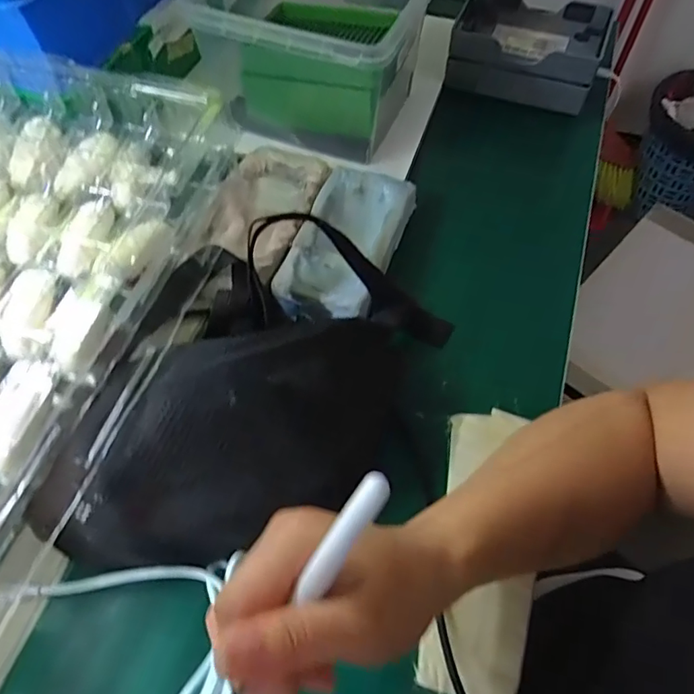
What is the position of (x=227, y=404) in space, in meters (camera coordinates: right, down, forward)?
(-0.072, 0.035, 0.311)

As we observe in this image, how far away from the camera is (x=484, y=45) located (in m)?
0.55

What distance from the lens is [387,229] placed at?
0.46 m

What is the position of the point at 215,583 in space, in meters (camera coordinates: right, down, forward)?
(-0.082, 0.147, 0.314)

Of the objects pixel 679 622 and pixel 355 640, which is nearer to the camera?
pixel 355 640

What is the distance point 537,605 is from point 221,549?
0.664ft

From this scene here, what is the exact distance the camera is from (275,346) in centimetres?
32.5

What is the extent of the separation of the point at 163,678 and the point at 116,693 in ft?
0.10

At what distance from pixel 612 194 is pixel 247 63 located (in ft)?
3.56

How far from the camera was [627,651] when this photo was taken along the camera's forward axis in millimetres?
290

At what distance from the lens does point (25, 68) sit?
17.18 inches

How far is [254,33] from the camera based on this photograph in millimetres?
443

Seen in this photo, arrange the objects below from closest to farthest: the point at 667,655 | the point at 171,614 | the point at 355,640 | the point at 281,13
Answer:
the point at 355,640 → the point at 667,655 → the point at 171,614 → the point at 281,13

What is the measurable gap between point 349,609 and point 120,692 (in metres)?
0.23

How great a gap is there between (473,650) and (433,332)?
0.24 m

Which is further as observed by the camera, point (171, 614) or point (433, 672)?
point (171, 614)

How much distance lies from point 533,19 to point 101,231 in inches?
20.28

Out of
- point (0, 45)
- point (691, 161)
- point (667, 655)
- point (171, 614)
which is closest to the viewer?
point (667, 655)

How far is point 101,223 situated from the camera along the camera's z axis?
1.312ft

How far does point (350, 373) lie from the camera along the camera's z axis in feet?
1.17

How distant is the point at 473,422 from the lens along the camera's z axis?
0.39 metres

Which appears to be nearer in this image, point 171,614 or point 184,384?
point 184,384

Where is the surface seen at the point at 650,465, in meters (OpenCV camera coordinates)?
(0.184, 0.073, 0.308)
